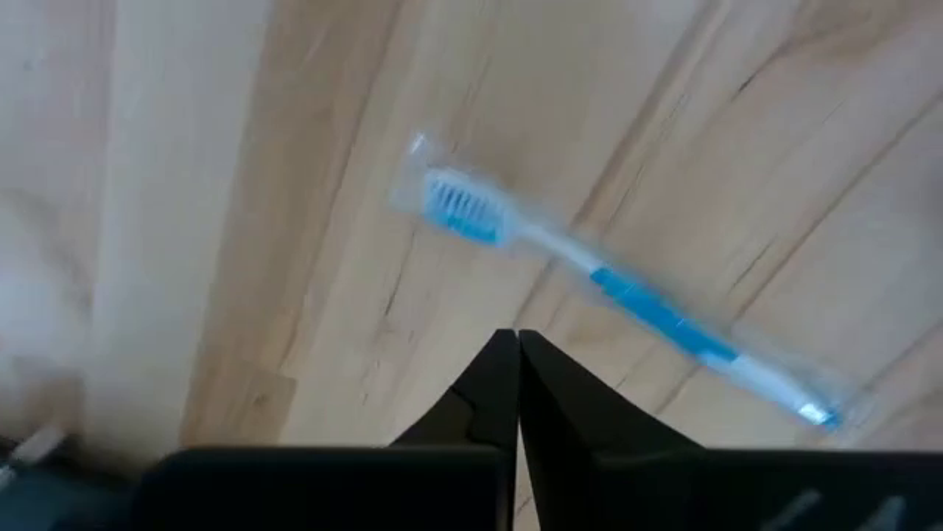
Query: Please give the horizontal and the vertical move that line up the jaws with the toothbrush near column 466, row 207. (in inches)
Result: left by 0.5 inches, then up by 0.8 inches
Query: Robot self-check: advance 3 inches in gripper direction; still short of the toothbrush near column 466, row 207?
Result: no
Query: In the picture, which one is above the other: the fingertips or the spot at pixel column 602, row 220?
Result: the spot at pixel column 602, row 220
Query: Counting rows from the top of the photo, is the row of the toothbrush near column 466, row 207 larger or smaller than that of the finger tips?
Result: smaller
